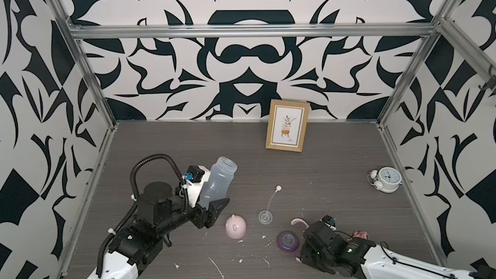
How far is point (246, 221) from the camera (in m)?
0.925
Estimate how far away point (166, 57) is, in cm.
103.6
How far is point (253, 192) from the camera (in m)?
1.014
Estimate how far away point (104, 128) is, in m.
1.259
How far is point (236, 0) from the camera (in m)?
0.884
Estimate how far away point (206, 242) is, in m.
0.909
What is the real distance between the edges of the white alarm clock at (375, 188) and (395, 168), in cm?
11.1
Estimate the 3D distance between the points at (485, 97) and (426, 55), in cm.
29.6
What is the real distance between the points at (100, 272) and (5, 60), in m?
0.577
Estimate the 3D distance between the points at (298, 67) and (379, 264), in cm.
74.3
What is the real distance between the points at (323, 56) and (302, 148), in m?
0.345
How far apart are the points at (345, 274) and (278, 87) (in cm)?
75.3
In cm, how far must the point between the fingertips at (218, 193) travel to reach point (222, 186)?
5.4
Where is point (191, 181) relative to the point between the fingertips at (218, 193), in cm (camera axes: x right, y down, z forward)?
-5.2, -4.2, -11.9
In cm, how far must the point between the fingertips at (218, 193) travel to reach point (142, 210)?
23.2
